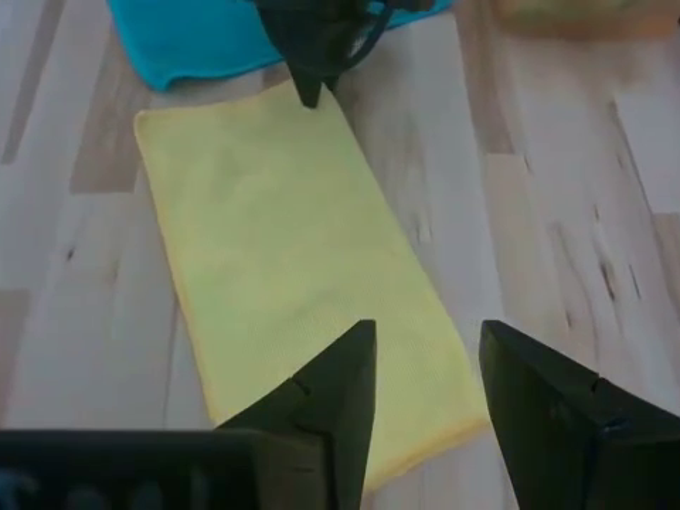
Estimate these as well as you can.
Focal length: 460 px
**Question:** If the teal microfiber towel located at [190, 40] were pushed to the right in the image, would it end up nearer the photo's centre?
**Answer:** yes

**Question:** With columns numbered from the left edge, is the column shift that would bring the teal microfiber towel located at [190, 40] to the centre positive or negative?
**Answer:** positive

